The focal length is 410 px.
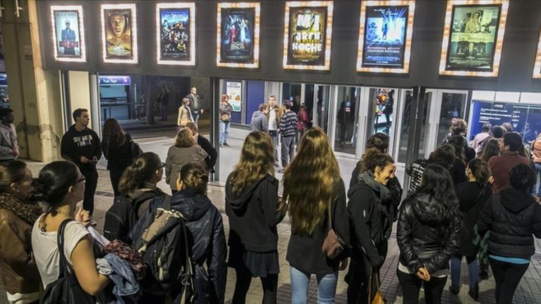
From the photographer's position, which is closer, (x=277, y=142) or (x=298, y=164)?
(x=298, y=164)

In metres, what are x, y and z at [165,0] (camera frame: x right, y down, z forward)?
(-2.27, -3.27, 8.77)

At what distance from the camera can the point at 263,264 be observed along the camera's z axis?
3.50 m

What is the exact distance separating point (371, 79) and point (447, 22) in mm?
1507

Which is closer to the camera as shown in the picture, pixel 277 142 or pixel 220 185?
pixel 220 185

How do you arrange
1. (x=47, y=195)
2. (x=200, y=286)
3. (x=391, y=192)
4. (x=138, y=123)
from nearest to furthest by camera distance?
(x=47, y=195) → (x=200, y=286) → (x=391, y=192) → (x=138, y=123)

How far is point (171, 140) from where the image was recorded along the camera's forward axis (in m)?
15.4

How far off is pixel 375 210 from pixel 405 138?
9.33m

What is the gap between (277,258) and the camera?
3.54 metres

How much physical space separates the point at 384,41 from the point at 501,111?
4186 mm

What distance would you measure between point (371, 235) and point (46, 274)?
8.24 feet

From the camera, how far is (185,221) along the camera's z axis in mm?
3055

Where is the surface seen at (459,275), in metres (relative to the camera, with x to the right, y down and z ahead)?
(2.17, 1.42, 4.67)

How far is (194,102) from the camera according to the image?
13773 millimetres

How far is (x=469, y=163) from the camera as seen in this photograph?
440 cm

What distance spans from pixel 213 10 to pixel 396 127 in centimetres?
585

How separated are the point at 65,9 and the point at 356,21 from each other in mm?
7059

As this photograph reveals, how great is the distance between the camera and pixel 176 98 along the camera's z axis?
2341cm

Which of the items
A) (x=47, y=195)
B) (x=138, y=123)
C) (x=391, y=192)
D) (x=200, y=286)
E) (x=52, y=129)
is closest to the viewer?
(x=47, y=195)

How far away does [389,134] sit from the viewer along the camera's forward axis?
1137cm

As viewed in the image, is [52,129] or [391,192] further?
[52,129]

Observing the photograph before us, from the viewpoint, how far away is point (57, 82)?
1072cm

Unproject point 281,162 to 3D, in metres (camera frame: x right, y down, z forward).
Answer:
(0.31, 0.28, 10.86)
